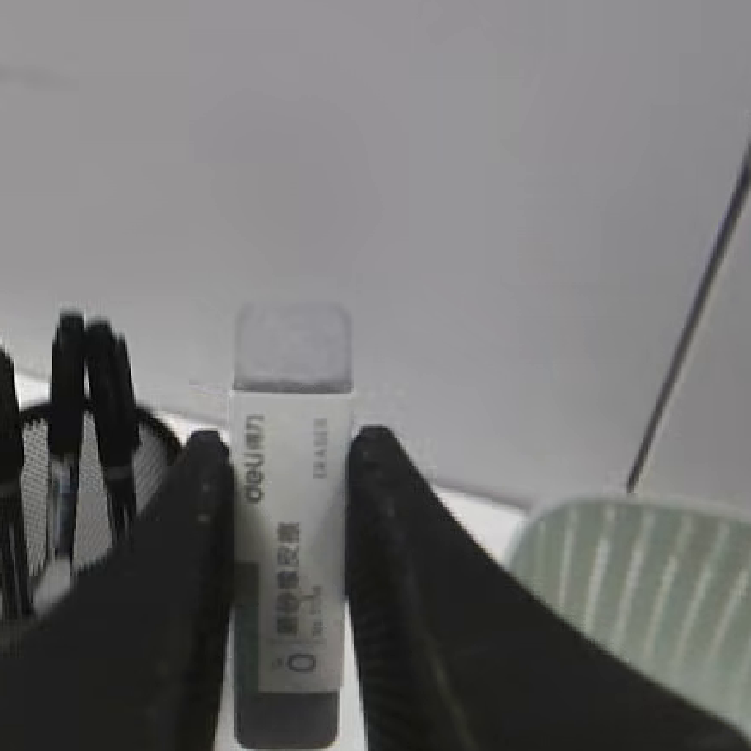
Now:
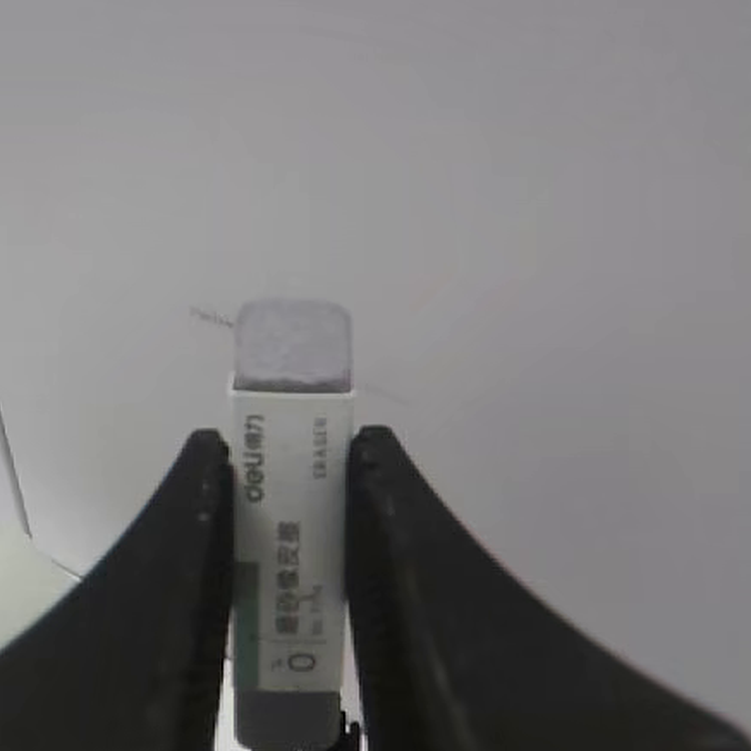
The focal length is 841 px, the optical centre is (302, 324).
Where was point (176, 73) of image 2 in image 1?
out of view
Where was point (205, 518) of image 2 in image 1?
on the gripper
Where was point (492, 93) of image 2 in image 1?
out of view
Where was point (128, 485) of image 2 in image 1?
out of view
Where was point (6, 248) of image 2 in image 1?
out of view
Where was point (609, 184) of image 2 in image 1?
out of view
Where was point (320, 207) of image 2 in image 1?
out of view
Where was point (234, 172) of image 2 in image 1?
out of view
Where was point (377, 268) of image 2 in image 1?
out of view
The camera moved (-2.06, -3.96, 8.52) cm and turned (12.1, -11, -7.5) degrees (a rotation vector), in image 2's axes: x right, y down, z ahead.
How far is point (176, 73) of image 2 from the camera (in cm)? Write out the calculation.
Match in image 1: out of view, so can't triangulate
Depth by eye ≈ 25.7 cm
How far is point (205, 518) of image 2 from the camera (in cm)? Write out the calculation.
Match in image 1: it moves with the camera, so can't triangulate
Depth by eye ≈ 9.3 cm
